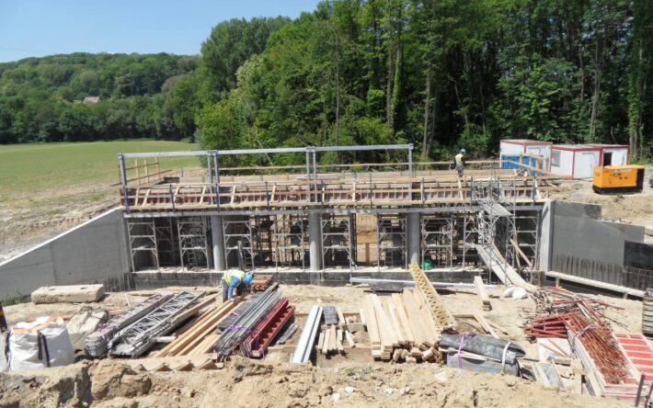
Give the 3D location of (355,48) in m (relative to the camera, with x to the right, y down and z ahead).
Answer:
(2.51, -13.50, 38.72)

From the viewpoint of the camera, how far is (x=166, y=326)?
1201 centimetres

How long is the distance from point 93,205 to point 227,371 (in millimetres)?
26021

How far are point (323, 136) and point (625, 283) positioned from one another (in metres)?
25.4

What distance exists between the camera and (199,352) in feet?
35.1

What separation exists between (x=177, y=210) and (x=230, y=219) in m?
2.27

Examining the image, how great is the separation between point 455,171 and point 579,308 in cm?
1036

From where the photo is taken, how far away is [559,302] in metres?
12.1

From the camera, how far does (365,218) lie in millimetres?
26734

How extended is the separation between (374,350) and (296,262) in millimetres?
10560

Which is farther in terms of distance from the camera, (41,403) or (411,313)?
(411,313)

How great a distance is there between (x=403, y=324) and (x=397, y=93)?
2970cm

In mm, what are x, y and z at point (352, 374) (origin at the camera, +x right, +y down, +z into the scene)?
(500, 3251, 8523)

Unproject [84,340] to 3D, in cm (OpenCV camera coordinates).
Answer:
(-581, 328, 1073)

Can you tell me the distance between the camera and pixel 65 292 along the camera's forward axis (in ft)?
51.9

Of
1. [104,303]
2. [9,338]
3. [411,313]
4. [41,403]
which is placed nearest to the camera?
[41,403]

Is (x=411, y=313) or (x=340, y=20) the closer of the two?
(x=411, y=313)

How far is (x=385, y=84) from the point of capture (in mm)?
39969

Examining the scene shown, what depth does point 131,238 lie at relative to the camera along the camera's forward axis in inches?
784

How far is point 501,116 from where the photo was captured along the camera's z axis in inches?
1614

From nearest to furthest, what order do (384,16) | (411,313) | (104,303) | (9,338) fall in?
(9,338) → (411,313) → (104,303) → (384,16)

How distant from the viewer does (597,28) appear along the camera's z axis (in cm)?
3722
